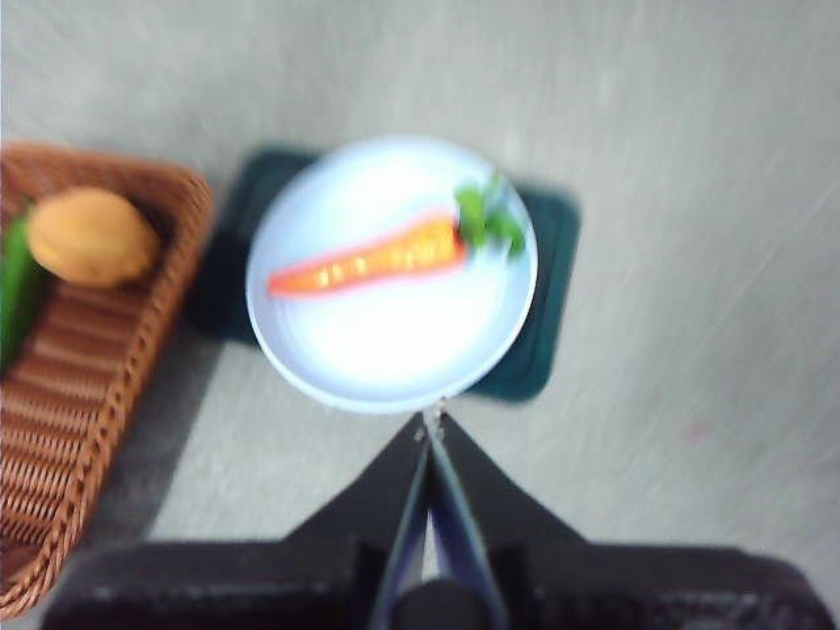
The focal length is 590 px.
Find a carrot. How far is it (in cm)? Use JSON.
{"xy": [429, 246], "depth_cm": 39.2}
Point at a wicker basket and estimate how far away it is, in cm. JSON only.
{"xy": [76, 379], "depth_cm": 41.2}
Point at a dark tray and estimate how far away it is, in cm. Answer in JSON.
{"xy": [217, 311], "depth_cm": 43.2}
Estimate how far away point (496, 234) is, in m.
0.400
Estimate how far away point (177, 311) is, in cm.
42.6
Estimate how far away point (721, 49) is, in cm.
48.0
